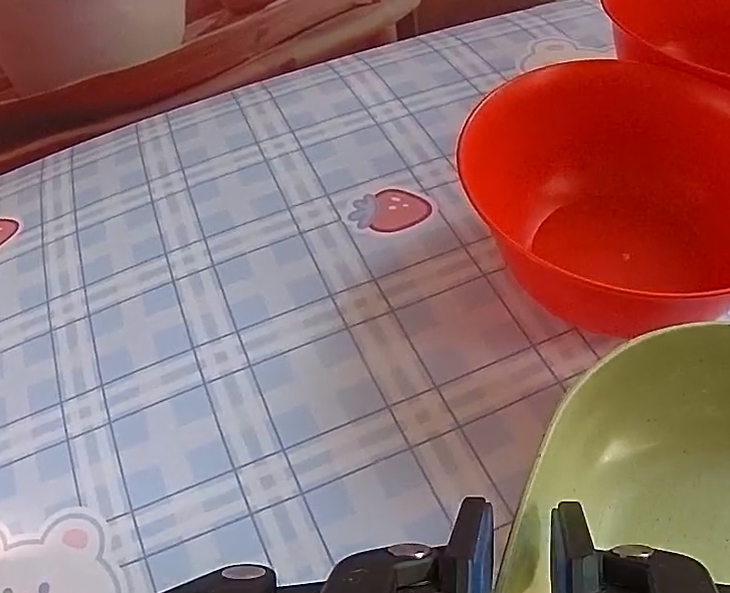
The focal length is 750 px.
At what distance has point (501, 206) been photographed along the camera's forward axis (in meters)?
0.237

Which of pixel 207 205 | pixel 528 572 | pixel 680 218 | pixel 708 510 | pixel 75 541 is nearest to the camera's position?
pixel 528 572

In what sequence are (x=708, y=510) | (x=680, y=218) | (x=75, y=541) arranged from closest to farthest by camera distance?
(x=708, y=510) < (x=75, y=541) < (x=680, y=218)

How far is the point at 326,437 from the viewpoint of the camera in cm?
21.9

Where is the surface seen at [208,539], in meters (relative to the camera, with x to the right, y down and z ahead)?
(-0.046, 0.067, 0.201)

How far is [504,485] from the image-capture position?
0.203 m

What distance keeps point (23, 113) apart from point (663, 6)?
1.190ft

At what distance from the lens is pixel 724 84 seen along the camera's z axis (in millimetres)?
235

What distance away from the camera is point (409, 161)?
299 mm

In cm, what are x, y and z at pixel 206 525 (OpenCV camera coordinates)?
(-4.7, 6.4, 20.4)

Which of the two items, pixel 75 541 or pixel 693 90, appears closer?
pixel 75 541

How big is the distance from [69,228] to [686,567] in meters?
0.274

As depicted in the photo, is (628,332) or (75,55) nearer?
(628,332)

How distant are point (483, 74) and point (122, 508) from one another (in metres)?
0.245

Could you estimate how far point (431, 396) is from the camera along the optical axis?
22.5 centimetres

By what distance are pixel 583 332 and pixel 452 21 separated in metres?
0.351

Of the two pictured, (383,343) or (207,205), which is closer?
(383,343)

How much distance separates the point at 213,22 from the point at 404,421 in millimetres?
311

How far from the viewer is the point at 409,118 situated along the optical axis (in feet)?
1.048

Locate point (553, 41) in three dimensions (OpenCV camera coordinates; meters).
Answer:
(0.091, -0.131, 0.355)

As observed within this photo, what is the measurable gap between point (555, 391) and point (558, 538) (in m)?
0.102

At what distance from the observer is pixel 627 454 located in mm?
176

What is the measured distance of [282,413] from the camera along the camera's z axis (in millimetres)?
226
